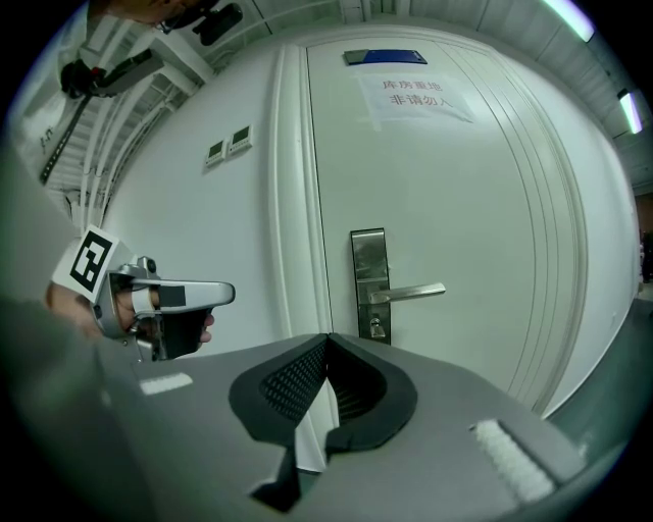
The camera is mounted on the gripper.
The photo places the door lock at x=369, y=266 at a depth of 301 millimeters.
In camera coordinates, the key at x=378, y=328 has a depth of 306 millimeters.
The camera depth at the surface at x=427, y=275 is 283 millimeters.
